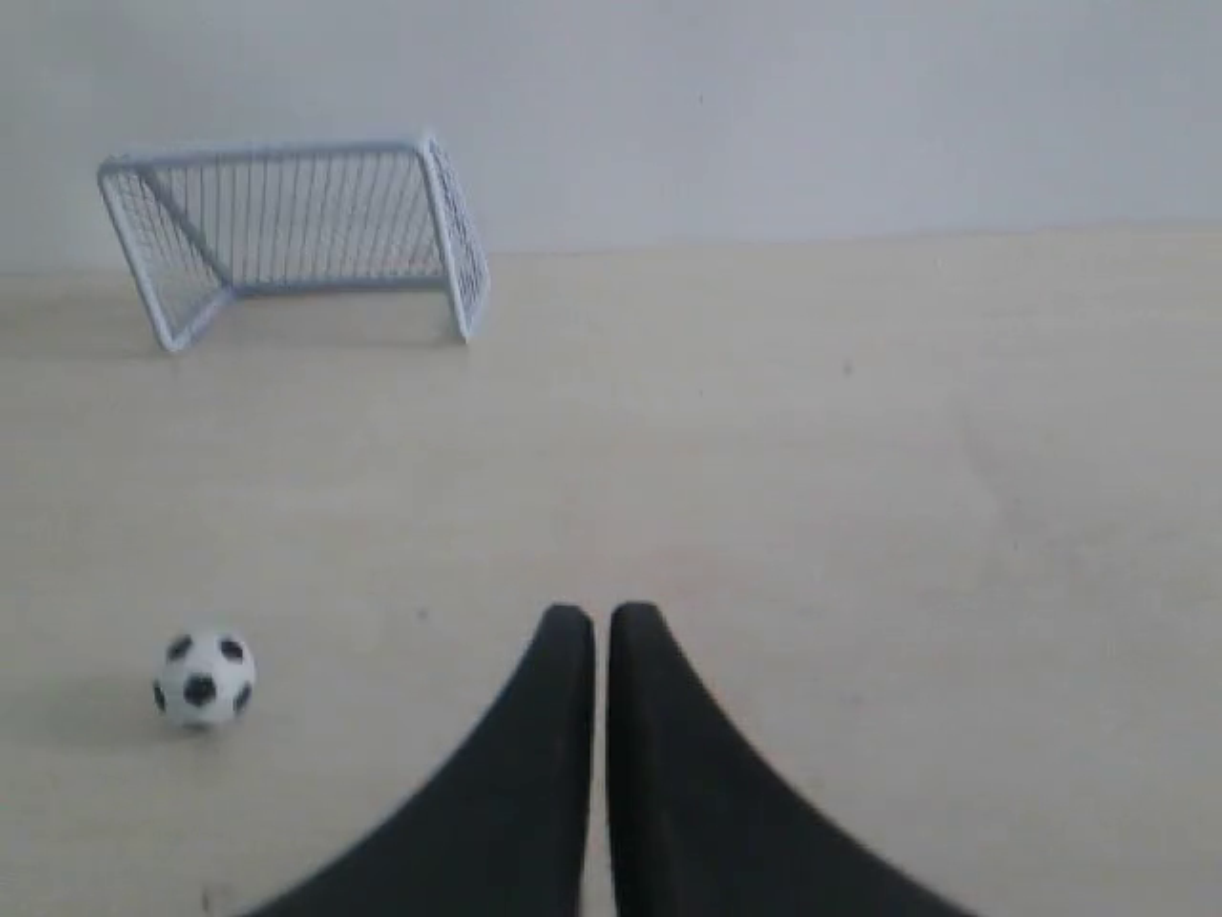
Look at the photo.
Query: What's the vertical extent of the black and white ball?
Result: around 36 mm
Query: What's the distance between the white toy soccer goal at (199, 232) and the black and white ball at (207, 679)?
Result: around 406 mm
